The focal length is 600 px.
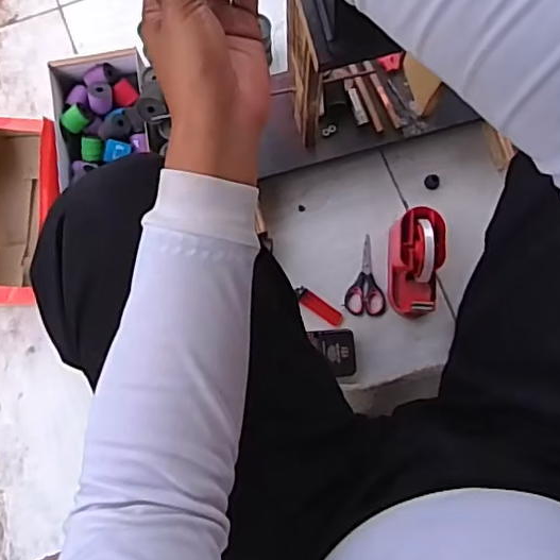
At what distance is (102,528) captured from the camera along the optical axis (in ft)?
1.236

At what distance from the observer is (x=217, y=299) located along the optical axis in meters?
0.404

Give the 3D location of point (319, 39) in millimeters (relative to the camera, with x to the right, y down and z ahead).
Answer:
(38, -231, 554)

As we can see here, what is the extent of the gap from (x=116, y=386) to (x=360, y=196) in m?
0.607

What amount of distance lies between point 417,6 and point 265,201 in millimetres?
644

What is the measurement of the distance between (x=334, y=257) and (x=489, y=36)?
660 millimetres

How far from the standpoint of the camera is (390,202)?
36.79 inches

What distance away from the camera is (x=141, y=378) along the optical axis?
40.5cm

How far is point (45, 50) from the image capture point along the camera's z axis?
955 millimetres

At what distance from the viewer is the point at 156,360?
0.403 m

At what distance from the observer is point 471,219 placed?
3.012 feet

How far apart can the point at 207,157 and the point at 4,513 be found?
73.3 cm

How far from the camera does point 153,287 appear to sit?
0.402 metres

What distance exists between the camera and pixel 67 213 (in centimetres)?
45.8

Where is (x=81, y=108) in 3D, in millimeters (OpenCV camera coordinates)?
(-293, -259, 878)

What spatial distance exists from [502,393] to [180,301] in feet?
1.076

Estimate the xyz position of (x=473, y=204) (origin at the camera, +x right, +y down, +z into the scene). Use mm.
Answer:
(296, -120, 909)

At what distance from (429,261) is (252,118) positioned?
0.480 m

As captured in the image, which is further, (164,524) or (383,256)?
(383,256)
